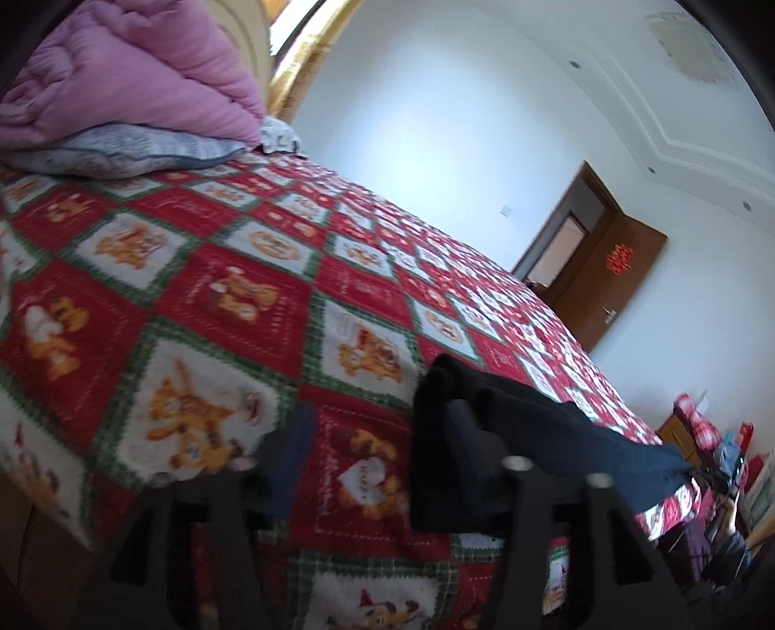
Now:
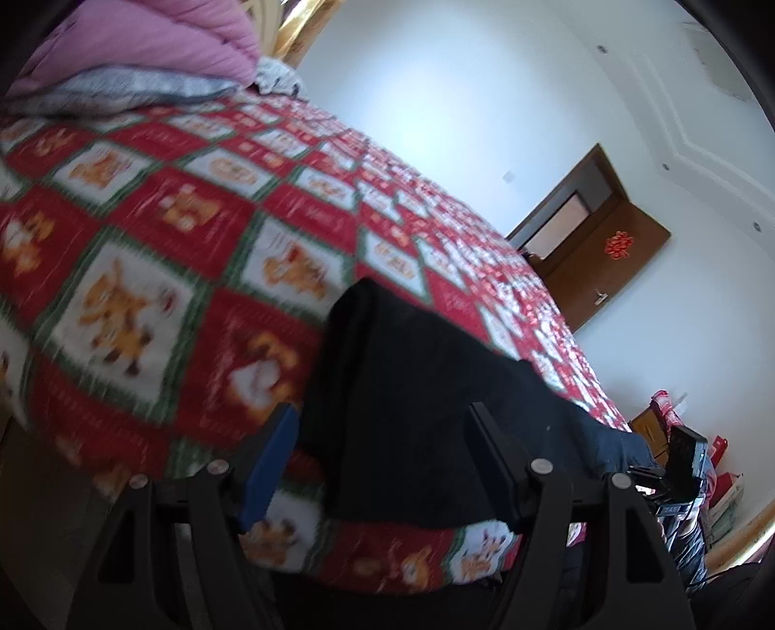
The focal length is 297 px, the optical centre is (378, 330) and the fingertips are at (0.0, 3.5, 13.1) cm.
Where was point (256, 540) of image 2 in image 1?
[383, 624]
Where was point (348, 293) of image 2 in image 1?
[432, 377]
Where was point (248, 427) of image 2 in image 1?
[366, 526]
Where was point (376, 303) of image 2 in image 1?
[462, 385]
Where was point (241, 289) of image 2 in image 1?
[325, 384]
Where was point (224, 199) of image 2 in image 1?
[277, 281]
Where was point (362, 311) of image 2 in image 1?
[447, 394]
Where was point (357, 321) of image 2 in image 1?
[444, 404]
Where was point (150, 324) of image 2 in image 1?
[240, 436]
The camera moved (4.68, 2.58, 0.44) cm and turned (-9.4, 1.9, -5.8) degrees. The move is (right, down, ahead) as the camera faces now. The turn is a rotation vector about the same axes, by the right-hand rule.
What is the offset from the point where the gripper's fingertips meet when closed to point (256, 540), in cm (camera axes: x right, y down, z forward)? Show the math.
Same point in image 1: (383, 624)
Lens distortion: too large to triangulate
Depth by eye ≈ 11.1 cm
Right of the camera ≈ -6.1 cm
Down from the camera ≈ 10.5 cm
From the fingertips = (right, down, depth) - fingertips = (-6.1, 10.5, 11.1) - (0.0, 3.5, 13.1) = (-6.1, 7.0, -2.0) cm
Between the fingers? no
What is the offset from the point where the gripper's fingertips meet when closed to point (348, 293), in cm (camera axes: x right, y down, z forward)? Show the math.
Same point in image 1: (432, 377)
Lens distortion: small
Corrected for the turn = (432, 377) rotated by (9.4, -1.9, 5.8) degrees = (419, 332)
Shift in x = 419 - 348 = 71 px
Pixels from centre = 419 - 378 = 41 px
Depth = (focal length · move right - pixels from centre · move ahead) / shift = (297 · 4.68 - 41 · 0.44) / 71 = (1389.96 - 18.04) / 71 = 1371.92 / 71 = 19.3 cm
Right of the camera = (x - centre x) · depth / focal length = (348 - 378) · 19.3 / 297 = -1.9 cm
Down from the camera = (y - centre y) · depth / focal length = (293 - 330) · 19.3 / 297 = -2.4 cm
From the fingertips = (right, down, depth) - fingertips = (-1.9, -2.4, 19.3) - (0.0, 3.5, 13.1) = (-1.9, -5.9, 6.2) cm
Between the fingers? no
